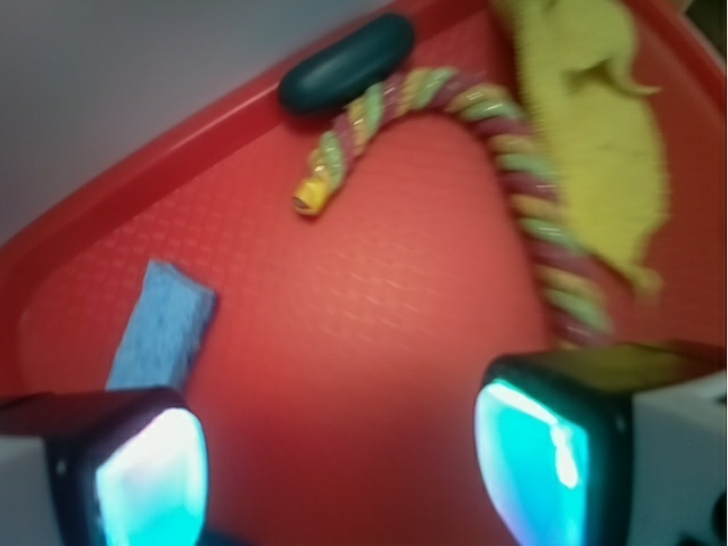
**How far from the camera would you say the surface at column 313, row 316 is?**
approximately 15.9 cm

**Straight-line distance, the surface at column 575, row 187 to the surface at column 461, row 299?**
approximately 7.1 cm

**When you look at this photo, can you tell me which of the two, the surface at column 205, row 223 or the surface at column 485, row 490, is positioned farther away from the camera that took it?**
the surface at column 205, row 223

**Camera distance of the surface at column 19, row 152?**
approximately 13.2 cm

**I'd like the distance from the camera to the surface at column 575, row 187.**
approximately 15.8 cm

**Can you tell how far the surface at column 461, row 299 is from the camera?**
approximately 15.8 cm

**So how far away from us is the surface at column 196, row 234 in this picture?**
approximately 16.8 cm

